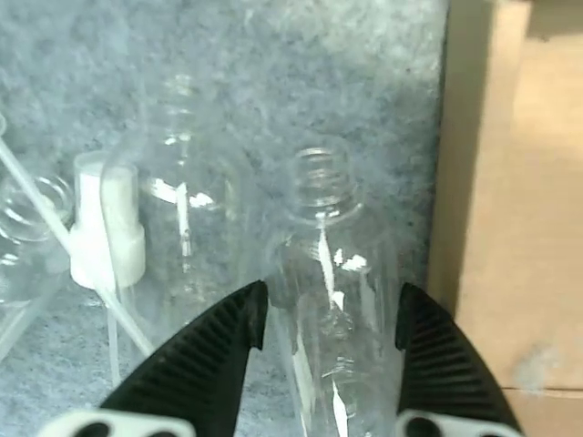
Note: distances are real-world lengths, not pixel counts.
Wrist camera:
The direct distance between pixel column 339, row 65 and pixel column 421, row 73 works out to 2.2 centimetres.
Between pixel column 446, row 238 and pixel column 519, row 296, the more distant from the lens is pixel column 519, row 296.
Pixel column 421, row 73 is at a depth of 11.0 centimetres.
